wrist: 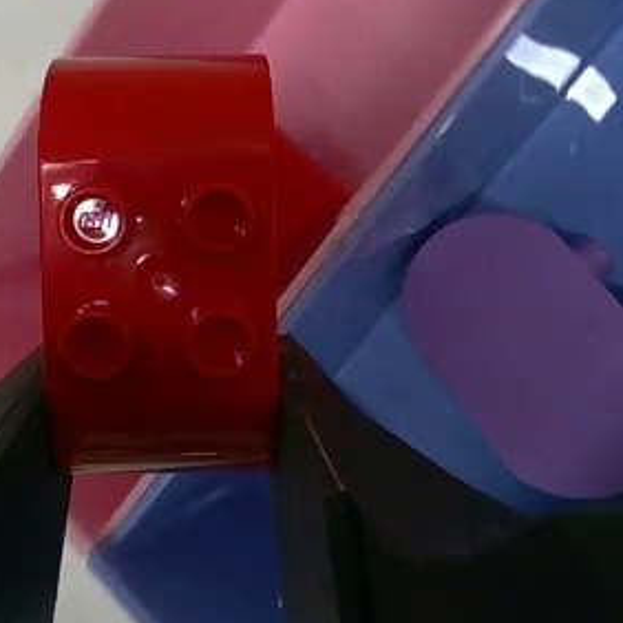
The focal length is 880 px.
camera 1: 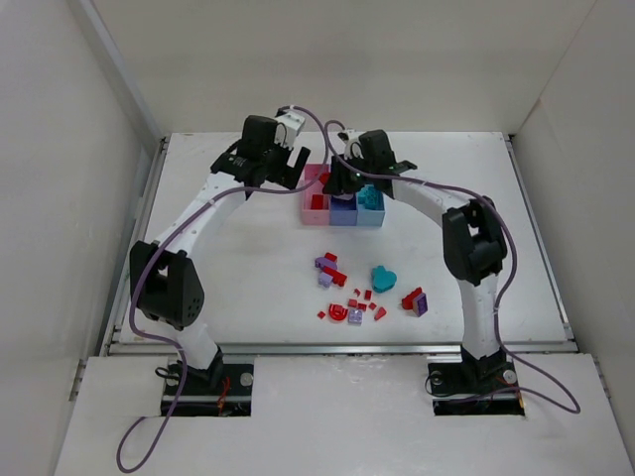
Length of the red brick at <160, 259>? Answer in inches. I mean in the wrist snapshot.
2.2

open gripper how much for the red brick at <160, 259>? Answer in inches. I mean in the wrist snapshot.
1.2

